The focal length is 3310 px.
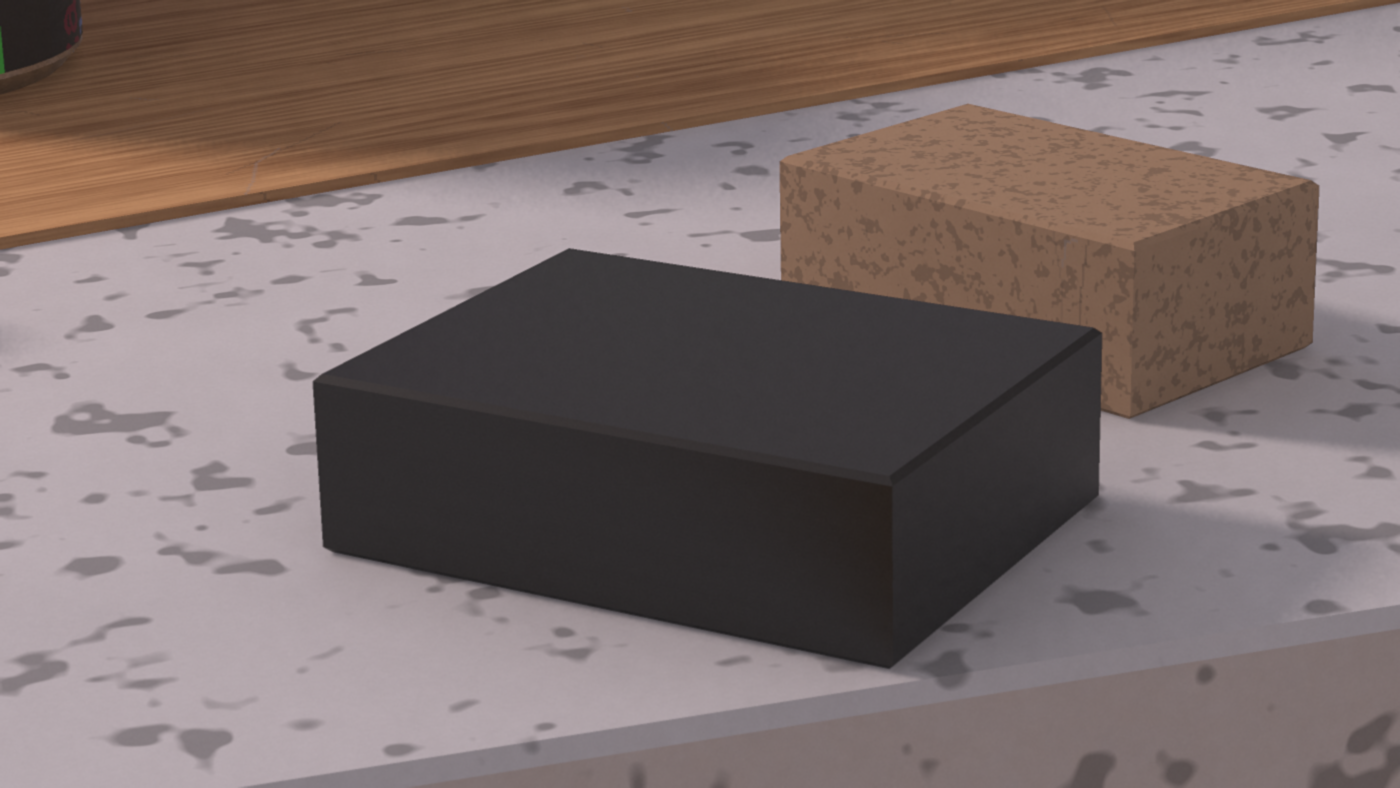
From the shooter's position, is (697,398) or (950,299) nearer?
(697,398)

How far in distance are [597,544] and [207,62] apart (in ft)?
0.879

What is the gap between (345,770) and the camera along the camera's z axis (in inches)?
13.34

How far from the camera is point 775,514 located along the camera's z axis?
0.360 metres

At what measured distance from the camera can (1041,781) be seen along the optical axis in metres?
0.363

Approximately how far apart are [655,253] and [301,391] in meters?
0.076

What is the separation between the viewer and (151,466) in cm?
42.3

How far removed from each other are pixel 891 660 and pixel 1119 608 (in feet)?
0.103

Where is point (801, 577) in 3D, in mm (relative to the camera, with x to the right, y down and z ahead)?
(11, 20, 360)

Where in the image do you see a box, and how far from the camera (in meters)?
(714, 449), 0.361 meters

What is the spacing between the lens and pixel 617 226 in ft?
1.700

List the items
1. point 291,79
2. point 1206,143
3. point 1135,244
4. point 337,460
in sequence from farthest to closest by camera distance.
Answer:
point 291,79 > point 1206,143 > point 1135,244 > point 337,460

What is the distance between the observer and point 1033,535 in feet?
1.272

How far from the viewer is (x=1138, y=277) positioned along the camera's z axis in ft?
1.393

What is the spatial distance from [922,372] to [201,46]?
0.921 feet

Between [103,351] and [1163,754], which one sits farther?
[103,351]

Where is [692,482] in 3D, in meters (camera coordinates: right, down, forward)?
(-0.001, 0.010, 0.364)

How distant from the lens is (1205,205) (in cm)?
43.8
